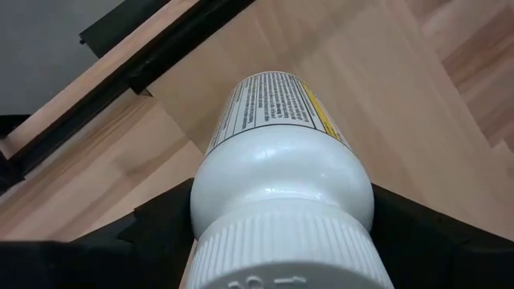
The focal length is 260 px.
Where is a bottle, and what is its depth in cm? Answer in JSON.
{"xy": [283, 193], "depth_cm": 7.4}
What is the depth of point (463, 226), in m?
0.07
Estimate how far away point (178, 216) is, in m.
0.08
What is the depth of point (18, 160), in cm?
30.0
